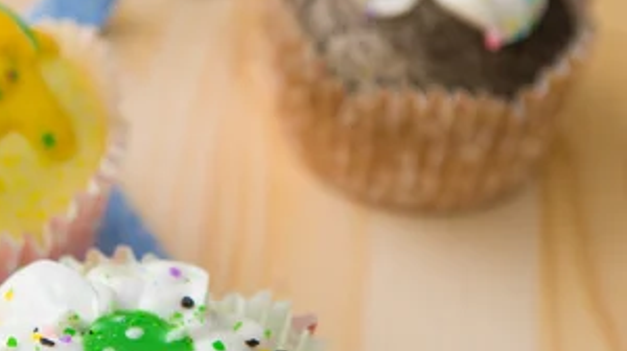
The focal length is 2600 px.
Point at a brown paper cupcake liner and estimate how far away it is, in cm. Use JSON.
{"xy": [421, 120], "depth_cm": 54.1}
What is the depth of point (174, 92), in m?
0.593
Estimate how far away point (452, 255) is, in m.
0.559
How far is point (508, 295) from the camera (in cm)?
55.1
